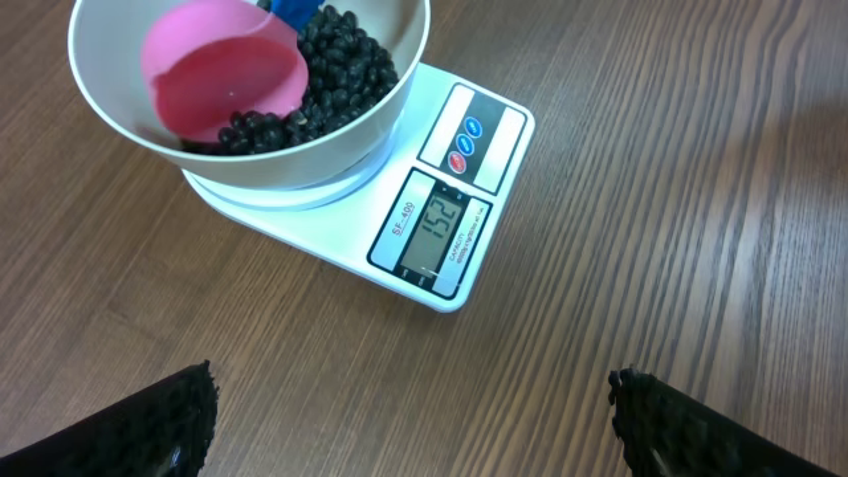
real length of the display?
The longest measurement of the display is around 5.0cm.

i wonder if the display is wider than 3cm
no

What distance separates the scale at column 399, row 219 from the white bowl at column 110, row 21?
A string stretched from the scale at column 399, row 219 to the white bowl at column 110, row 21 would measure 17.9cm.

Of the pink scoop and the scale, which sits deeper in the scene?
Of the pink scoop and the scale, the more remote from the camera is the scale.

